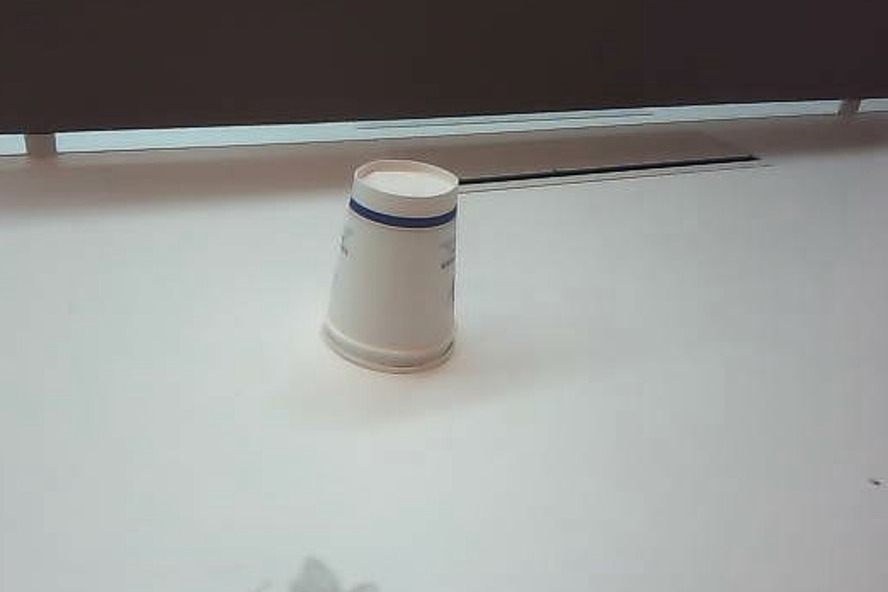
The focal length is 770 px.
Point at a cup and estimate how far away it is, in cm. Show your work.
Position in the image: (390, 303)
Edges: (387, 369), (394, 160)
Apparent size = √((394 − 387)² + (369 − 160)²) = 209 px
Actual size ≈ 11.1 cm
Distance = focal length × actual size ÷ apparent size = 770 × 11.1 ÷ 209 = 40.9 cm
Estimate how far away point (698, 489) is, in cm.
35.0
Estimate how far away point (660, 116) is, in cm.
91.6
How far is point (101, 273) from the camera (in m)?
0.48
